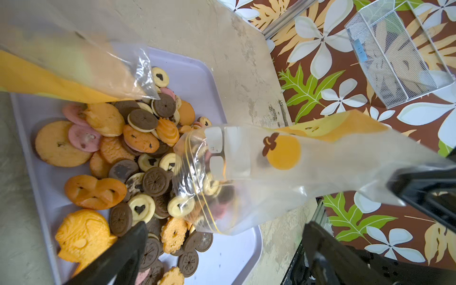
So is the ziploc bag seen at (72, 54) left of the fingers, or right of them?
left
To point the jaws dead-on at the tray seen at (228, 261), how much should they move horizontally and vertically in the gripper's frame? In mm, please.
3 millimetres right; 199 millimetres down
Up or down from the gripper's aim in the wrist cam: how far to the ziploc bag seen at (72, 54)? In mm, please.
88 millimetres up
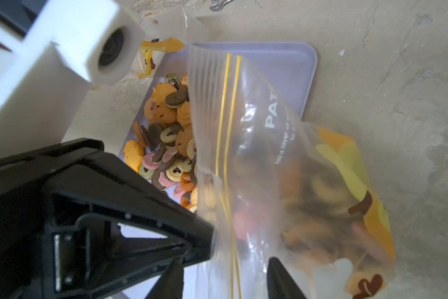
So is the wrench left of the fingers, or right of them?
left
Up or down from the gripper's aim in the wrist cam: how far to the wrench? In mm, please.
166 millimetres up
